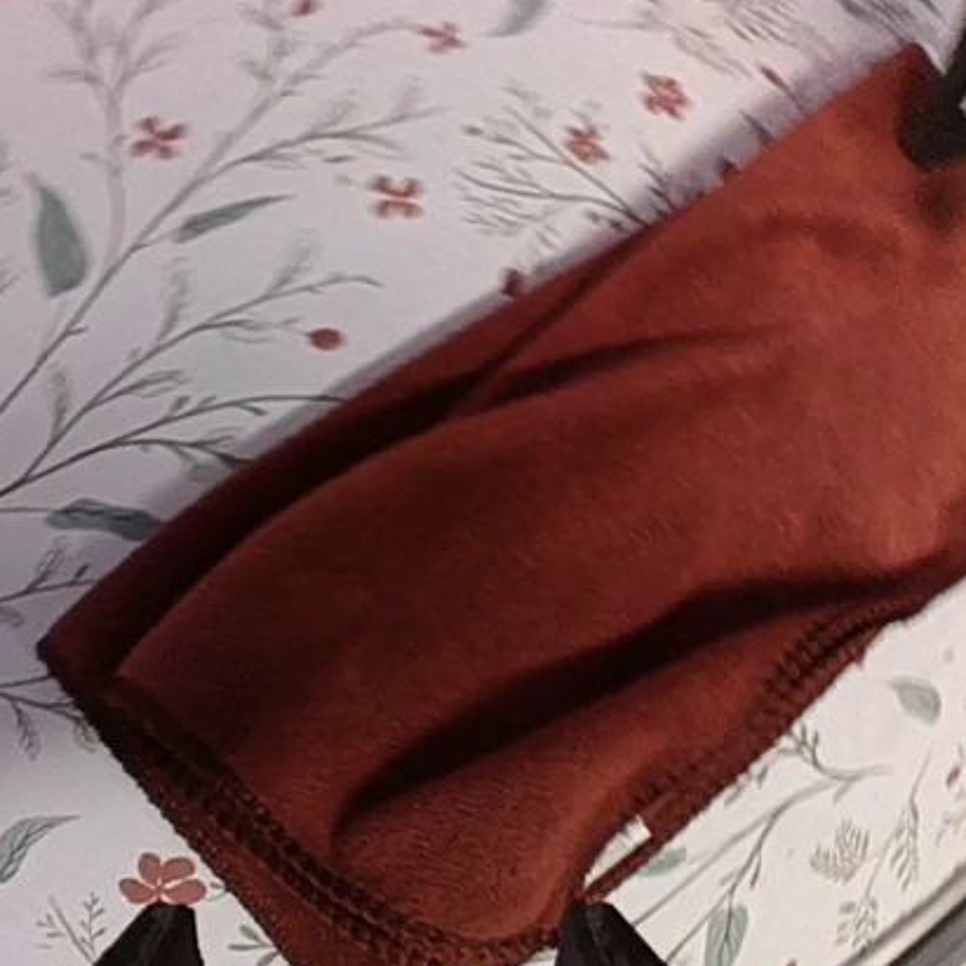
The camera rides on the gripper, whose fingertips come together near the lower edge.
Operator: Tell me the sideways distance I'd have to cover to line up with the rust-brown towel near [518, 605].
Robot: 31mm to the right
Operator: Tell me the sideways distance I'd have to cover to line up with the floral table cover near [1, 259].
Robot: 93mm to the left
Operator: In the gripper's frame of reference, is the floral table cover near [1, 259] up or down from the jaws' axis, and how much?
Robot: 74mm up
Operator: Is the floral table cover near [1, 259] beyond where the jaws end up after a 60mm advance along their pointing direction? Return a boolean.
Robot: true
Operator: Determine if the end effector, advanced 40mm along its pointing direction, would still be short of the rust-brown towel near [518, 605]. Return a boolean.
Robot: true
